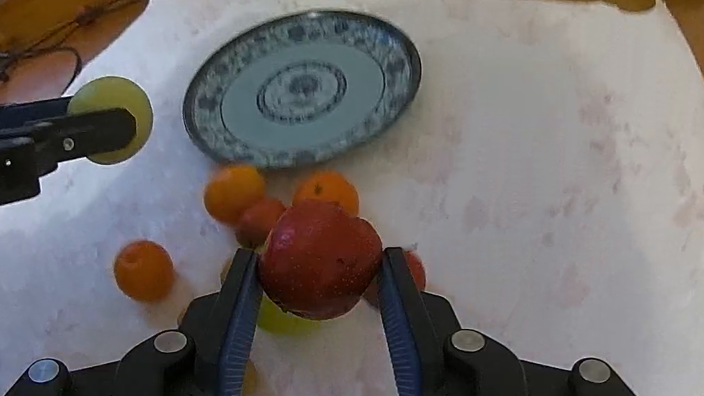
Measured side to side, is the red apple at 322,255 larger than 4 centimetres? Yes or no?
no
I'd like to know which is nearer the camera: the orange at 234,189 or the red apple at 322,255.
the red apple
